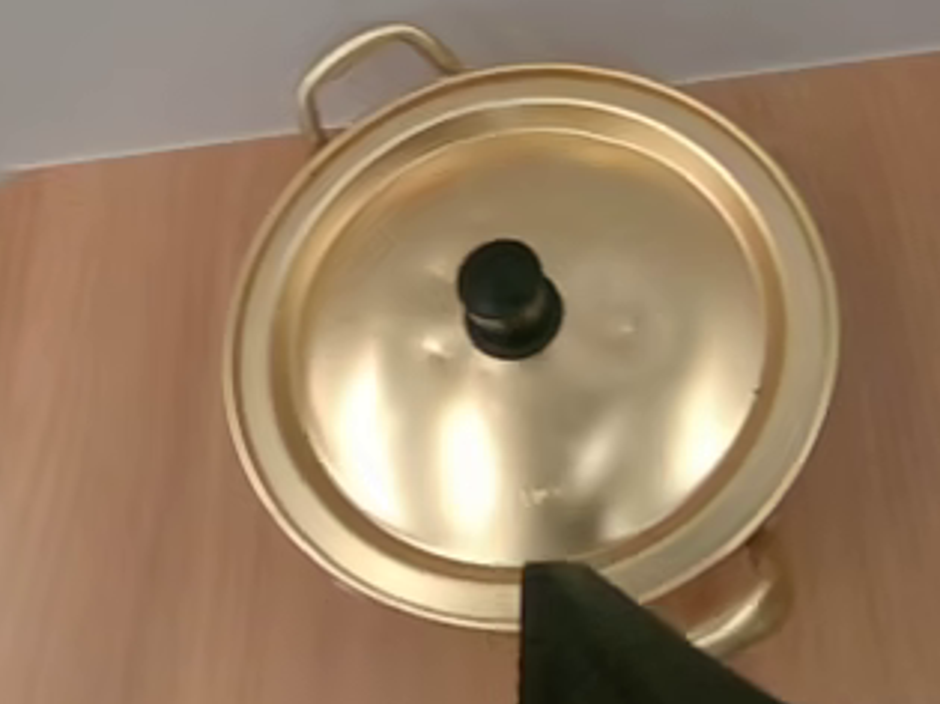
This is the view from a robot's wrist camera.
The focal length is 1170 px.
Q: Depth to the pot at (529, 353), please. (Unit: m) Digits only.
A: 0.317
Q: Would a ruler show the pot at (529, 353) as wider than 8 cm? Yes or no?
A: yes
